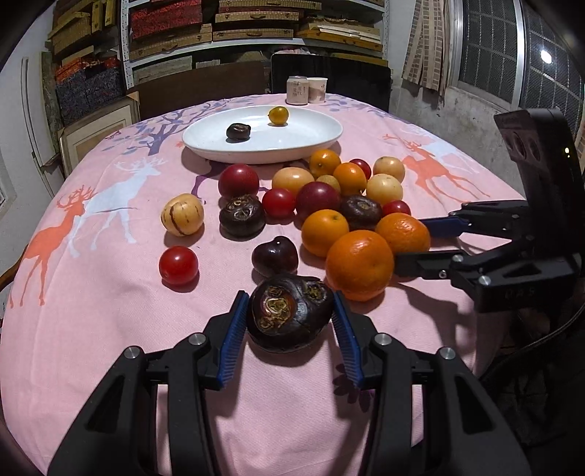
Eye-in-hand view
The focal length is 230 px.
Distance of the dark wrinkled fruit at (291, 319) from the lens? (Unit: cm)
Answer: 10.0 centimetres
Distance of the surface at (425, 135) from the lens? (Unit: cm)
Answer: 43.0 centimetres
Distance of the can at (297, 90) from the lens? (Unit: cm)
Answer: 54.4 centimetres
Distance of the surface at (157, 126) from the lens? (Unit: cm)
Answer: 45.3 centimetres
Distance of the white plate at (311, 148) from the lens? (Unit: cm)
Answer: 25.7 centimetres
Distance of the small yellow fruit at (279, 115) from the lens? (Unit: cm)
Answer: 37.3 centimetres
